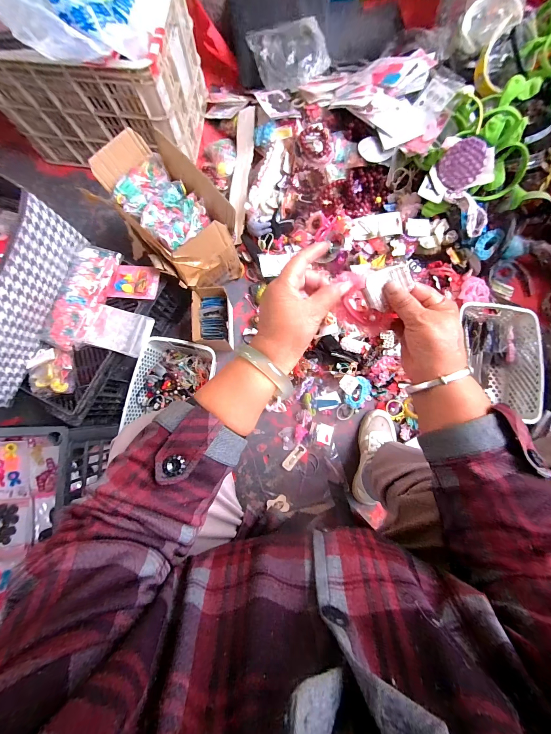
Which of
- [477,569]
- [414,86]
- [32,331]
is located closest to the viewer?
[477,569]

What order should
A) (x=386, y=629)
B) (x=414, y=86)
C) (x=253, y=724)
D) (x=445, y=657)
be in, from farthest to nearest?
1. (x=414, y=86)
2. (x=386, y=629)
3. (x=445, y=657)
4. (x=253, y=724)

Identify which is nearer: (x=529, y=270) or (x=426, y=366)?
(x=426, y=366)

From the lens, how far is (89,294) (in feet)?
1.95

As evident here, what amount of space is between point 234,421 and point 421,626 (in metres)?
0.20

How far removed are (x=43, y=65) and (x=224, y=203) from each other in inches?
20.78

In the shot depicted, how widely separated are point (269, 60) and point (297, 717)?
1.28m

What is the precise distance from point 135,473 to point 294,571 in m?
0.16

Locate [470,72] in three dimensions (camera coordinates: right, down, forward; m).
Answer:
(0.511, -0.773, 0.743)

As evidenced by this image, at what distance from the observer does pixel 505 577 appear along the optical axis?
244 millimetres

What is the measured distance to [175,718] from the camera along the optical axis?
0.466 feet

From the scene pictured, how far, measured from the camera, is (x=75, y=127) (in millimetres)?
778

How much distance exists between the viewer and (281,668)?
0.16 metres

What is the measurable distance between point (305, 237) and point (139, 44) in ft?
1.76

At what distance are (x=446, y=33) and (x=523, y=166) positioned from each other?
0.45 m

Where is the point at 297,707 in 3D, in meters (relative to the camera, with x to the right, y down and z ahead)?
(0.010, 0.158, 0.132)

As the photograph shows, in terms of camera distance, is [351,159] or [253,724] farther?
[351,159]

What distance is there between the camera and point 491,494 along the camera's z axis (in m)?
0.25

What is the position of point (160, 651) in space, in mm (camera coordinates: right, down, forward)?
(-74, 183, 182)

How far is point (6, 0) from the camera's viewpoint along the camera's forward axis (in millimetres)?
523

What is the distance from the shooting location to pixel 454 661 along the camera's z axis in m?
0.16

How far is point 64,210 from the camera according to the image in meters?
0.88

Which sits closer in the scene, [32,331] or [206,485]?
[206,485]
